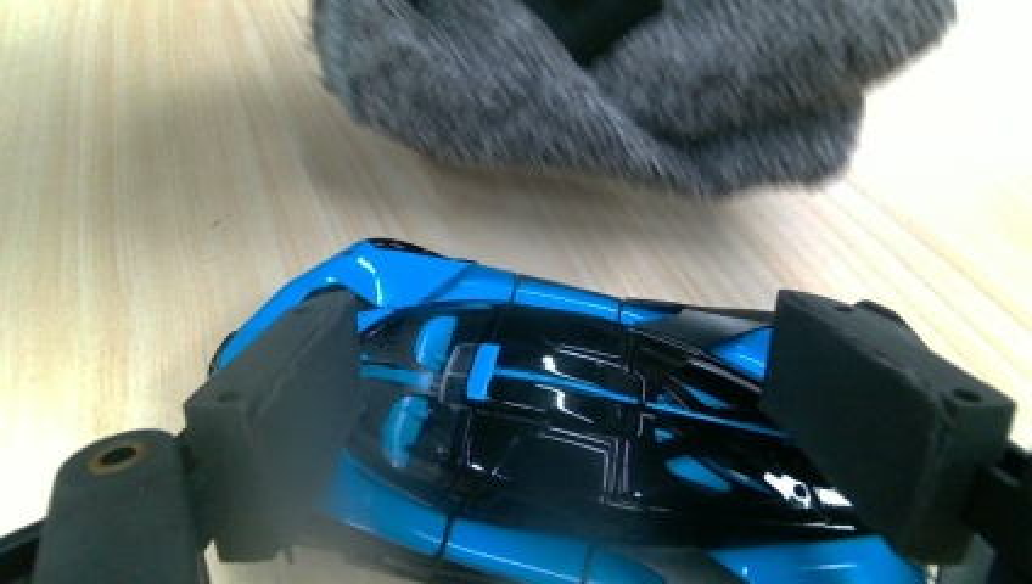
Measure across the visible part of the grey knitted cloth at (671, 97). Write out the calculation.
True size ≈ 12.5 cm
Endpoints: (341, 97), (862, 97)
Size in pixels = 862 − 341 = 521 px
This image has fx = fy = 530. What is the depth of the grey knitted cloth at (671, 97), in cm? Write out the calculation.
Depth = focal length × true size / size in pixels = 530 × 12.5 / 521 = 12.7 cm
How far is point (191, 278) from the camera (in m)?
0.150
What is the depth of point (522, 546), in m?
0.081
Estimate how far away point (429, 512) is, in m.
0.084
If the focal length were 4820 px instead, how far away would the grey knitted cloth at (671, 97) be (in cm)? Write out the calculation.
Depth = focal length × true size / size in pixels = 4820 × 12.5 / 521 = 115.6 cm
